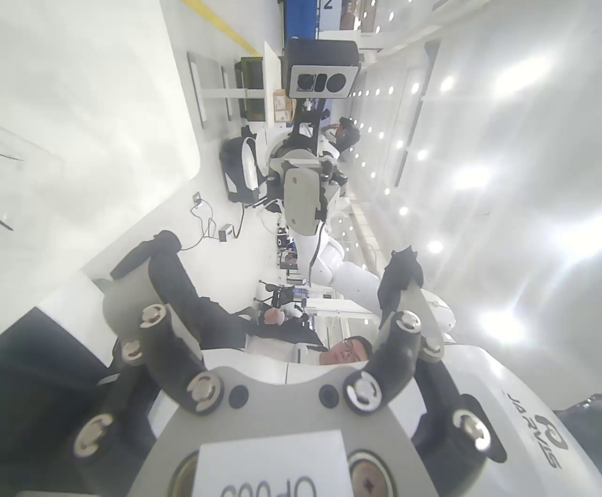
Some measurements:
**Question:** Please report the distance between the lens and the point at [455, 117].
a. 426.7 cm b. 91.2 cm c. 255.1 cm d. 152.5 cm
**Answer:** a.

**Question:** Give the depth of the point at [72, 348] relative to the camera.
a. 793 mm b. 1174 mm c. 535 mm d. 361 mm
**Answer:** c.

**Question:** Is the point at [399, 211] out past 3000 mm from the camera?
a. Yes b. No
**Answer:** a.

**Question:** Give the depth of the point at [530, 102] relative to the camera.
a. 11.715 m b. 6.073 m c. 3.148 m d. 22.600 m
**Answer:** c.

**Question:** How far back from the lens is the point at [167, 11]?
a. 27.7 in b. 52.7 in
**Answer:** b.

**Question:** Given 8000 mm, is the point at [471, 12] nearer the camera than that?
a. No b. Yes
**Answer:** b.

